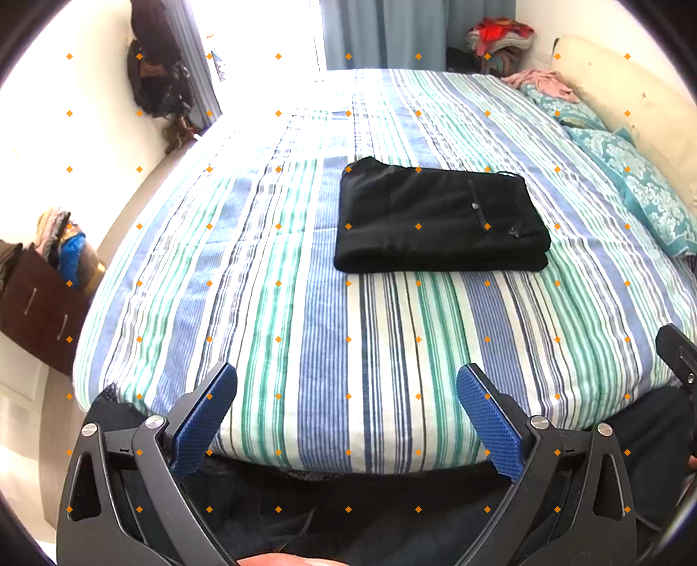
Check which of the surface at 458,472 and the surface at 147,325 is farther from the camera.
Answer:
the surface at 147,325
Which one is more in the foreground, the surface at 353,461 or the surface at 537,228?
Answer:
the surface at 353,461
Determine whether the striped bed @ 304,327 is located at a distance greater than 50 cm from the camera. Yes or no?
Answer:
no
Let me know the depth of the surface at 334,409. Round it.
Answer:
about 25 cm
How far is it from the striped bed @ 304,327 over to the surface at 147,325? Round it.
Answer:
about 26 cm
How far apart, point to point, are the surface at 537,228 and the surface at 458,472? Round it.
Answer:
about 34 cm
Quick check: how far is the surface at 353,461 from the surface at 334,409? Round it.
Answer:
about 6 cm
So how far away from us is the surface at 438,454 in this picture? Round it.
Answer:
about 23 cm
